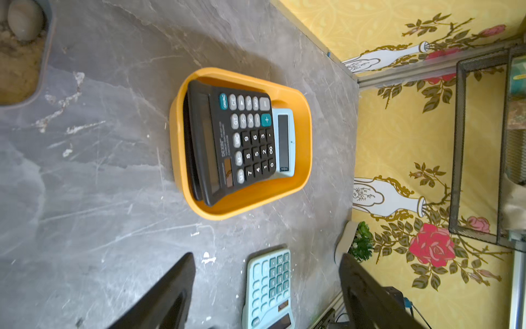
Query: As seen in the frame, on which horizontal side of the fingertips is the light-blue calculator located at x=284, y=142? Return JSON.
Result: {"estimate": "right"}
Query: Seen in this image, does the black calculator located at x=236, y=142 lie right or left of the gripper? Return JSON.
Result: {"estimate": "left"}
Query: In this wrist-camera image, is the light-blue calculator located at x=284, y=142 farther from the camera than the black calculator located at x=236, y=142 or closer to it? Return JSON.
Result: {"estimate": "farther"}
